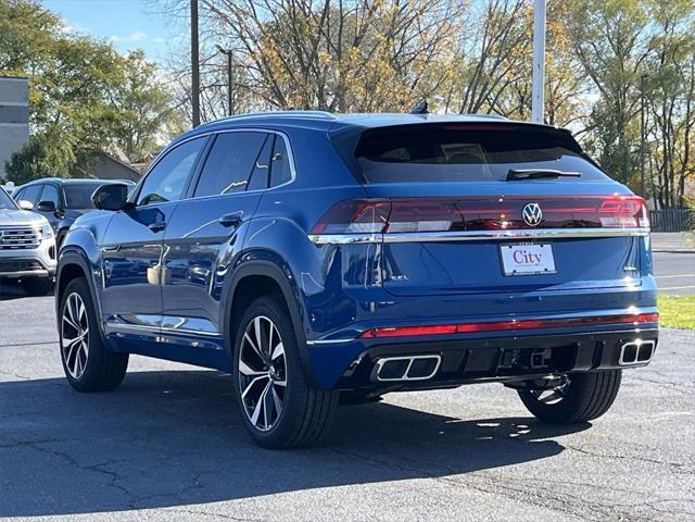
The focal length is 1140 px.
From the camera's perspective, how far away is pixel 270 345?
242 inches

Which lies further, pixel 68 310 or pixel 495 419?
pixel 68 310

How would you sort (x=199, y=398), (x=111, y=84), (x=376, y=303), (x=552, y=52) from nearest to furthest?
(x=376, y=303)
(x=199, y=398)
(x=552, y=52)
(x=111, y=84)

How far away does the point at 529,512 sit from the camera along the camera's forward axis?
4961 millimetres

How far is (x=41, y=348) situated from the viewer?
11.0 metres

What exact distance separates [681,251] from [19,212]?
924 inches

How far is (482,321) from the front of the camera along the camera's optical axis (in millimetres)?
5652

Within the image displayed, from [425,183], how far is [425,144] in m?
0.40

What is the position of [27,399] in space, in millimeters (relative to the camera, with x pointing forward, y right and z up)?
(8039, -2250, -974)

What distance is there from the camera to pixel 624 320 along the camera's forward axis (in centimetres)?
604

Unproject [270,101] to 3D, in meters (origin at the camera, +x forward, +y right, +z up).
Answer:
(38.22, -2.56, 5.32)

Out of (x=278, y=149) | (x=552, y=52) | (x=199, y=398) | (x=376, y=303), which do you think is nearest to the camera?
(x=376, y=303)

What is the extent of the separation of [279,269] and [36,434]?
6.52 feet

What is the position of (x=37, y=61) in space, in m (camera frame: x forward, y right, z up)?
(71.44, -19.39, 12.46)

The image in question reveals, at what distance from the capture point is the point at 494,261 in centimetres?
575

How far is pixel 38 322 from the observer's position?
13.5 meters

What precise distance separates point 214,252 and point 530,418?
7.53 feet

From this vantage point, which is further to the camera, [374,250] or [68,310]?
[68,310]

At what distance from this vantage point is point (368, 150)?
19.7 ft

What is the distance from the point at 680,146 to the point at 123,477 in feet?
254

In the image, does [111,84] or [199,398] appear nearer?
[199,398]

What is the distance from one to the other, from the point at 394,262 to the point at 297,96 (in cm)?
3144

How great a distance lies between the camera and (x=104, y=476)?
223 inches
